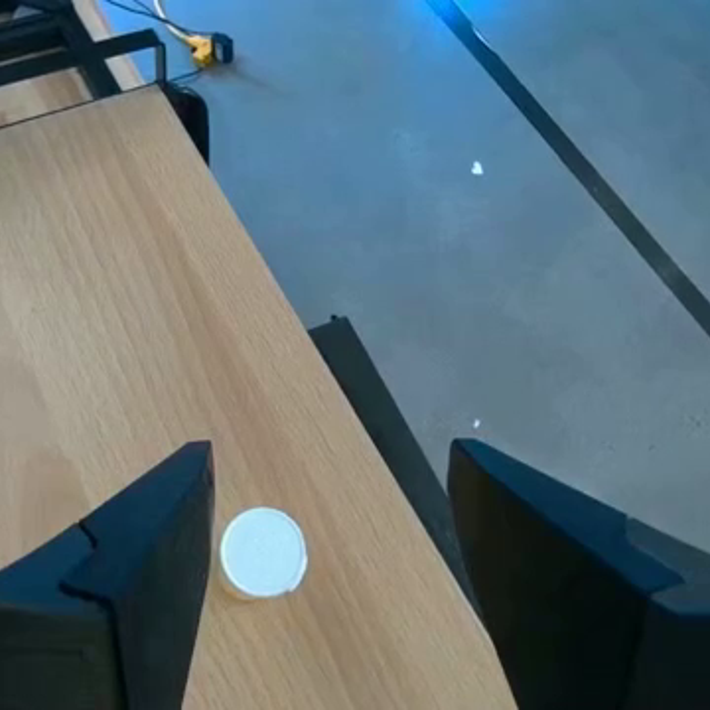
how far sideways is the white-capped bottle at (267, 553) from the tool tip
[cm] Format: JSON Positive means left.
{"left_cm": 1.5}
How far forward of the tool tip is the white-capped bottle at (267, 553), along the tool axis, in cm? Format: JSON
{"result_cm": 6.4}
